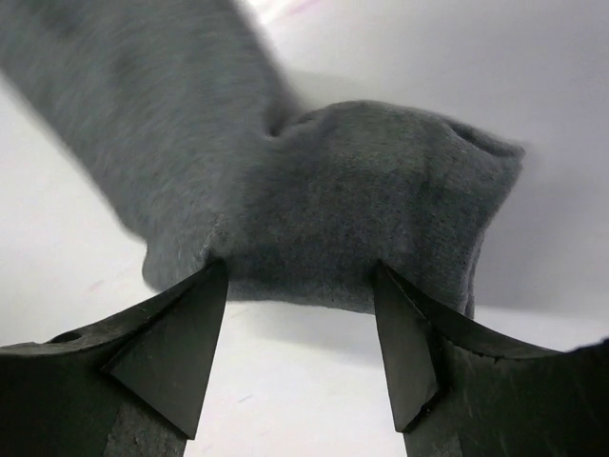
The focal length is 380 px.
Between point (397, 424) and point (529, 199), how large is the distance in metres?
0.086

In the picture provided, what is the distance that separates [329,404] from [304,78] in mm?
164

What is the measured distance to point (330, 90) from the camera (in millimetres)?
122

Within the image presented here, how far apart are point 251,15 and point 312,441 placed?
0.721ft

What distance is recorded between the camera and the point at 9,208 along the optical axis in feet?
0.556

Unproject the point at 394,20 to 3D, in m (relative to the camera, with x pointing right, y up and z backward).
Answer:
(0.024, 0.060, -0.109)

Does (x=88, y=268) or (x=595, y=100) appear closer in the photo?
(x=595, y=100)

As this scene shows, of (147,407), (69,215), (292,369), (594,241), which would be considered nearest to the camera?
(147,407)

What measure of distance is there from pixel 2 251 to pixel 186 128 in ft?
0.422

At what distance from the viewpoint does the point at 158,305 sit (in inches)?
3.88

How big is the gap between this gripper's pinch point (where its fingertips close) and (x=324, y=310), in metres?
0.029

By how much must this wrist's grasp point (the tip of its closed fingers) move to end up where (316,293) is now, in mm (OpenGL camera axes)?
(7, -9, -2)

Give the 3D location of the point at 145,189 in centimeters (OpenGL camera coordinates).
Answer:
(-6.7, 1.5, -14.9)

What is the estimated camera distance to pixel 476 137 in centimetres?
12.1

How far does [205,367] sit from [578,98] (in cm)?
14.3

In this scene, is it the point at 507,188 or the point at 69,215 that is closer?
the point at 507,188

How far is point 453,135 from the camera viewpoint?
0.393 ft

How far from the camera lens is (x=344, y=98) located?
0.122 metres

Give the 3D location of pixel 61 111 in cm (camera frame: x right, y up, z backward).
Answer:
(-9.5, 4.3, -14.0)

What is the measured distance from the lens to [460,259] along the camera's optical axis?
5.30 inches

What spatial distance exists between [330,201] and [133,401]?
0.085 m

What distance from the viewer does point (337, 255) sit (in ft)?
0.464

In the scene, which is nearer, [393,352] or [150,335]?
[150,335]

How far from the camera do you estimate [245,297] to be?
0.159m

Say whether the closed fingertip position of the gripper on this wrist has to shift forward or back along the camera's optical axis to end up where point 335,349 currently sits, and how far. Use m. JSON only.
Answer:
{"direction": "forward", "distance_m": 0.030}

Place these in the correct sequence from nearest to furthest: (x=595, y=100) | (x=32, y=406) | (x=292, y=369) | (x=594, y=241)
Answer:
1. (x=32, y=406)
2. (x=595, y=100)
3. (x=594, y=241)
4. (x=292, y=369)

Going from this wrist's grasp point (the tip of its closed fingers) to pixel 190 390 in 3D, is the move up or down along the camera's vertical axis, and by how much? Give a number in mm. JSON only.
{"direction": "down", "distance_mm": 29}
